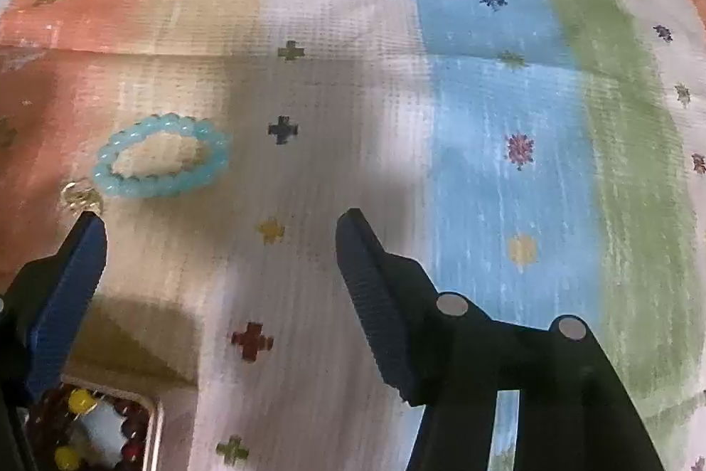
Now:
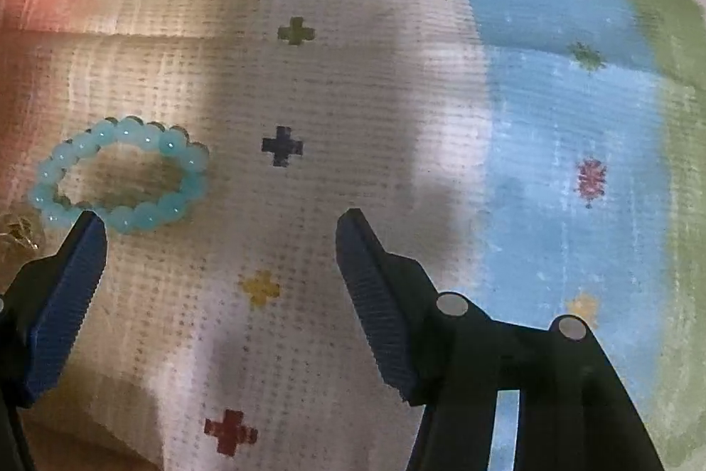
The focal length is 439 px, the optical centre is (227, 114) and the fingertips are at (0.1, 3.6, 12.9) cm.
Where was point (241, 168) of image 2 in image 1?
[254, 146]
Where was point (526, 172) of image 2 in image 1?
[463, 142]
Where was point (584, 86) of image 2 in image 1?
[510, 80]
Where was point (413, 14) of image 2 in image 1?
[377, 36]
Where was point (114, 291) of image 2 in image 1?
[160, 238]
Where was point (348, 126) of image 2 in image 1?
[330, 114]
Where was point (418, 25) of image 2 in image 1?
[380, 43]
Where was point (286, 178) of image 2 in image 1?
[287, 152]
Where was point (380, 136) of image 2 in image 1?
[354, 119]
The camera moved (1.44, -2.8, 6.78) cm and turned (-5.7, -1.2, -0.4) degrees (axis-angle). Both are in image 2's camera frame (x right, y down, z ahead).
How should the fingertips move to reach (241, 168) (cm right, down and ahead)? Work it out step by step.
In image 1: (254, 146)
Lens distortion: small
Without the rotation = (254, 146) rotated by (5.7, 1.2, 0.4) degrees = (263, 103)
Disparity in y = 103 - 168 = -65 px
Pixels from centre = 103 - 114 = -11 px
Depth = (focal length * move down - pixels from centre * move ahead) / disparity = (439 * (-2.8) - (-11) * 6.78) / (-65) = (-1229.2 - (-74.58)) / (-65) = -1154.62 / (-65) = 17.8 cm
Right of the camera = (x - centre x) * depth / focal length = (241 - 227) * 17.8 / 439 = 0.6 cm
Down from the camera = (y - centre y) * depth / focal length = (168 - 114) * 17.8 / 439 = 2.2 cm
From the fingertips = (right, down, depth) - fingertips = (0.6, 2.2, 17.8) - (0.1, 3.6, 12.9) = (0.5, -1.4, 4.9) cm
Between the fingers? no
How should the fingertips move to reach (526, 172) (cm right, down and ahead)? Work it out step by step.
In image 1: (463, 142)
Lens distortion: too large to triangulate
Depth ≈ 14.7 cm
Right of the camera ≈ 12.2 cm
Down from the camera ≈ 2.4 cm
From the fingertips = (right, down, depth) - fingertips = (12.2, 2.4, 14.7) - (0.1, 3.6, 12.9) = (12.1, -1.2, 1.8) cm
Between the fingers? no
